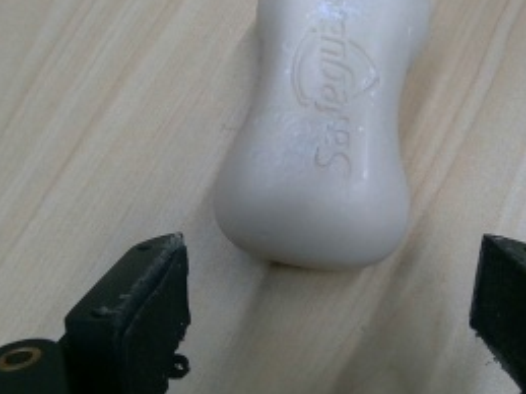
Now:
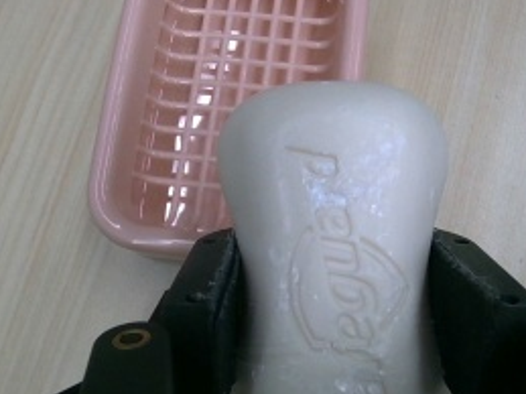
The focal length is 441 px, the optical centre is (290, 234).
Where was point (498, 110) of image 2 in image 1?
out of view
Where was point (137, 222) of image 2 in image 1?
out of view
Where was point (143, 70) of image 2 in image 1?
out of view
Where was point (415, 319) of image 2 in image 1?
moved
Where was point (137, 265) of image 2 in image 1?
out of view
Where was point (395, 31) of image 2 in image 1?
out of view
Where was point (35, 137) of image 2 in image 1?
out of view
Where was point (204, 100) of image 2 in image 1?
out of view
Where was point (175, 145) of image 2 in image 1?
out of view
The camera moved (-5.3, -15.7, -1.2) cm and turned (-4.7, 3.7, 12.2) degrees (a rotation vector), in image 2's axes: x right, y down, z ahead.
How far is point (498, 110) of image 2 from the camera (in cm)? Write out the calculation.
Same point in image 1: out of view, so can't triangulate
Depth by eye ≈ 17.4 cm
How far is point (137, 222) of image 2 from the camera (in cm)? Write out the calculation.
Same point in image 1: out of view, so can't triangulate
Depth by eye ≈ 14.4 cm
